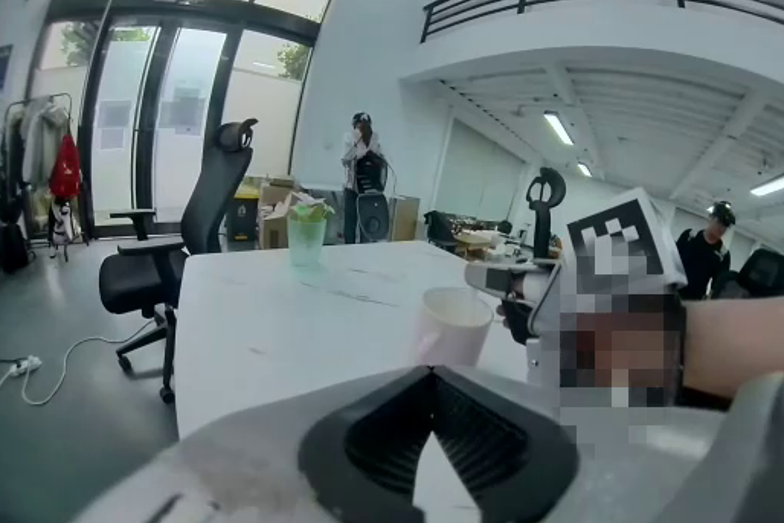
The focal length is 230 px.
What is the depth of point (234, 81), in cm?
176.8
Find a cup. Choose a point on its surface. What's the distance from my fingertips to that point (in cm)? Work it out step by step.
Where the fingertips would meet: at (438, 354), depth ≈ 11.0 cm
Cup: at (452, 328), depth ≈ 21.0 cm
Forward = object depth - fingertip depth = 21.0 - 11.0 = 10.0 cm
Right of the fingertips ≈ 2.0 cm
Down from the fingertips ≈ 2.2 cm
Total distance = √(forward² + right² + down²) = √(10.0² + 2.0² + 2.2²) = 10.4 cm
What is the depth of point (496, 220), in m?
5.384
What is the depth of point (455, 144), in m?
3.777
